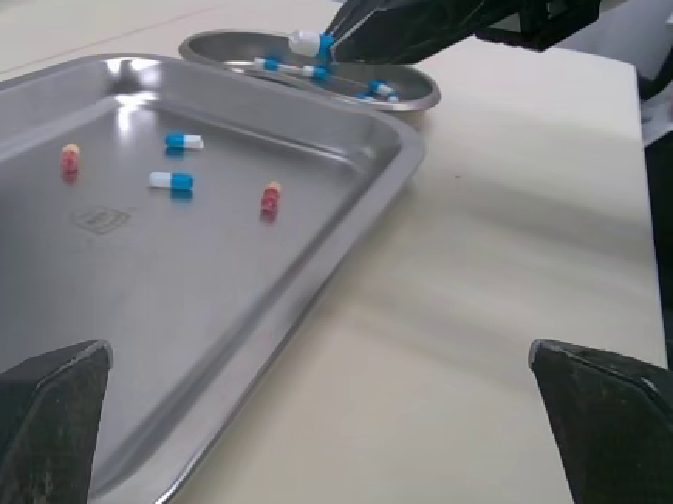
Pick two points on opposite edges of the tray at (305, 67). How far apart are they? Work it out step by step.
Real size ≈ 17.7 cm
Endpoints: (188, 38), (439, 101)
Apparent size = sqrt((439 - 188)^2 + (101 - 38)^2) = 259 px
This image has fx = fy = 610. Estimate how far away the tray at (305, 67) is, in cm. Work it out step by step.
Depth = focal length * real size / apparent size = 610 * 17.7 / 259 = 41.7 cm
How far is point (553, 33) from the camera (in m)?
0.218
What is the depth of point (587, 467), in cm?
8.6
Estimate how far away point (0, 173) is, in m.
0.282
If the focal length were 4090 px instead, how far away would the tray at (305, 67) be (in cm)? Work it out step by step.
Depth = focal length * real size / apparent size = 4090 * 17.7 / 259 = 279.5 cm
